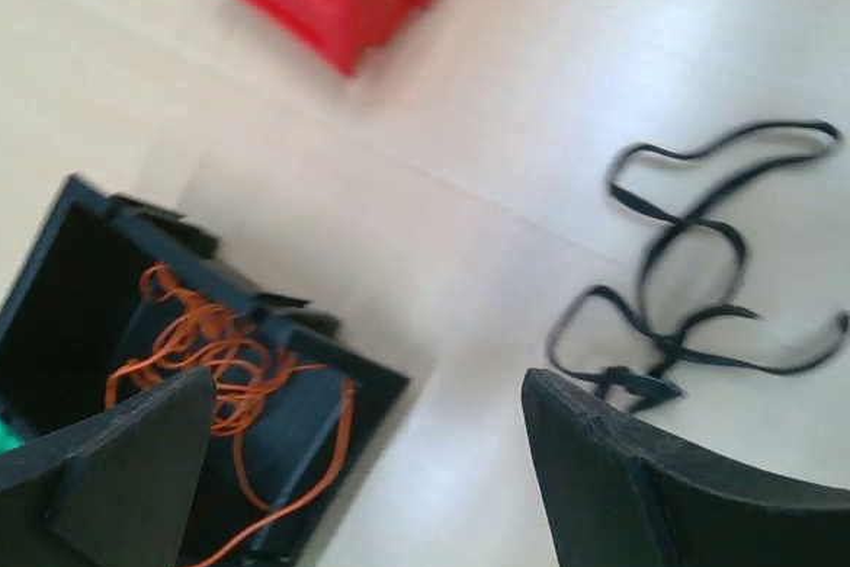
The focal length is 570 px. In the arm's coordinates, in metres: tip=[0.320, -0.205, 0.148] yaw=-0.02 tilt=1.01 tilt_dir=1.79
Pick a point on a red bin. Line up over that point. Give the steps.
Red bin: pixel (345, 6)
Going straight down, the gripper lands at: (475, 369)
Offset right in the picture: about -0.041 m
Offset up in the picture: about 0.158 m
Picture right, in the arm's axes = (cos(yaw), sin(yaw)) = (cos(-0.02), sin(-0.02)) = (1.000, -0.020)
Picture up, in the arm's axes = (-sin(yaw), cos(yaw)) = (0.020, 1.000)
Move = offset right * picture right + offset up * picture up = -0.041 * (1.000, -0.020) + 0.158 * (0.020, 1.000) = (-0.038, 0.159) m
New position = tip + move = (0.320, -0.205) + (-0.038, 0.159) = (0.282, -0.046) m
Distance to move = sqrt((-0.038)^2 + 0.159^2) = 0.163 m
Lined up before moving (within 0.02 m)? 0.163 >= 0.02, so no
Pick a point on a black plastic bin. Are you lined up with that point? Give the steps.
Black plastic bin: pixel (73, 319)
Going straight down, the gripper lands at: (475, 369)
Offset right in the picture: about -0.202 m
Offset up in the picture: about 0.028 m
Picture right, in the arm's axes = (cos(yaw), sin(yaw)) = (cos(-0.02), sin(-0.02)) = (1.000, -0.020)
Picture up, in the arm's axes = (-sin(yaw), cos(yaw)) = (0.020, 1.000)
Move = offset right * picture right + offset up * picture up = -0.202 * (1.000, -0.020) + 0.028 * (0.020, 1.000) = (-0.201, 0.032) m
New position = tip + move = (0.320, -0.205) + (-0.201, 0.032) = (0.119, -0.173) m
Distance to move = sqrt((-0.201)^2 + 0.032^2) = 0.204 m
Lined up (within 0.02 m)? 0.204 >= 0.02, so no
